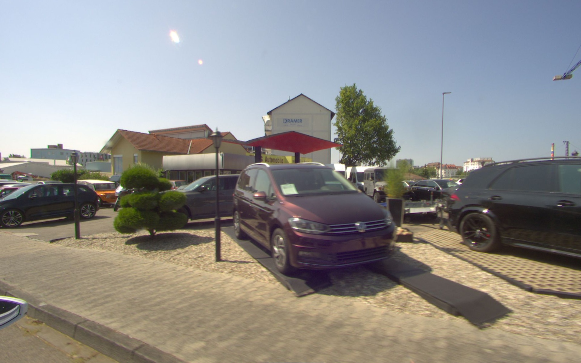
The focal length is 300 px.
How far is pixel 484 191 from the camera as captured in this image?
233 inches

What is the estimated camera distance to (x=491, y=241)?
5.62m

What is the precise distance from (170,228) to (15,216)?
874cm

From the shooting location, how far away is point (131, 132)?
110 ft

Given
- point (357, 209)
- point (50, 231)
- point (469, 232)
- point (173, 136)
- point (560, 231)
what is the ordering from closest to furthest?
1. point (357, 209)
2. point (560, 231)
3. point (469, 232)
4. point (50, 231)
5. point (173, 136)

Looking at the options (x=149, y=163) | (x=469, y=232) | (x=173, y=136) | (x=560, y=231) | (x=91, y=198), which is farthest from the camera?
(x=173, y=136)

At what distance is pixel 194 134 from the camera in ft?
136

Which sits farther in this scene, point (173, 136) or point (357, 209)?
point (173, 136)

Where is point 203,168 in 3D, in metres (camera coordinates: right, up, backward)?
(-7.42, 1.55, -25.22)

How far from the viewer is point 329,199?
4.44 m

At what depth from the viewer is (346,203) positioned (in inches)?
172

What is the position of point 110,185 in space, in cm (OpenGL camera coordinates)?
(-1210, 12, -1995)

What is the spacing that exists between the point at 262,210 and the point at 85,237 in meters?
6.02

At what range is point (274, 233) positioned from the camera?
15.4ft

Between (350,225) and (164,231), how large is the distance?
467 centimetres

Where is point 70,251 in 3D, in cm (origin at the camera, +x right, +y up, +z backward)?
(-491, -139, -661)

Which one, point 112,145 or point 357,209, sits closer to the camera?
point 357,209

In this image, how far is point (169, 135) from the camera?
4425 cm

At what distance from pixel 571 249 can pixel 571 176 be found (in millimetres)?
1106

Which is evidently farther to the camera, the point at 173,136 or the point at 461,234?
the point at 173,136

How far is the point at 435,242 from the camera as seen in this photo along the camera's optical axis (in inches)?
270

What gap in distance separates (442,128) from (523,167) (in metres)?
28.9

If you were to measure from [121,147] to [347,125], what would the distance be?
32541 mm
